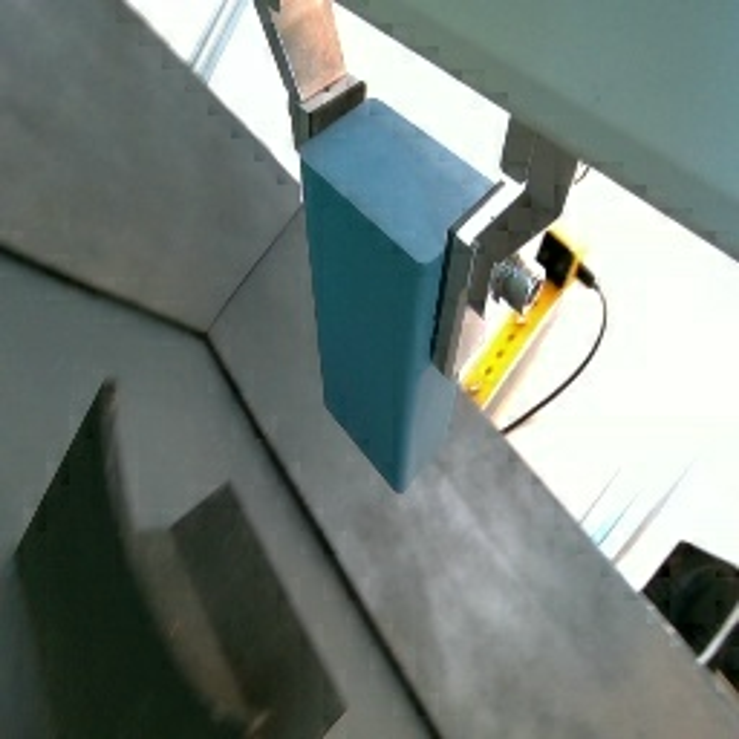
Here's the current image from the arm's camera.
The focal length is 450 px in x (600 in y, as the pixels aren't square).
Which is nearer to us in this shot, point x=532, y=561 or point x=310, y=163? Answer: point x=310, y=163
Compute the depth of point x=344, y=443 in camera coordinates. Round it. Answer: 17 inches
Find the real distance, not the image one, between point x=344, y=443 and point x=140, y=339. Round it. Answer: 8 inches
